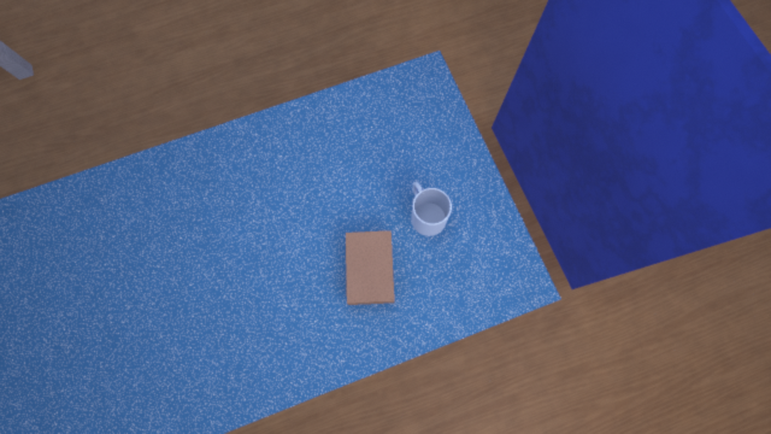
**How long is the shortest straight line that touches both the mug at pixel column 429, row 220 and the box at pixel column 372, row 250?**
5.6 cm.

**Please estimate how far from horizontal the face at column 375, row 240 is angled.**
0°.

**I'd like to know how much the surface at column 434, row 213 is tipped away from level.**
1°.

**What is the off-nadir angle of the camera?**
16°.

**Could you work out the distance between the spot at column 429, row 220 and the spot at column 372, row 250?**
15.9 cm.

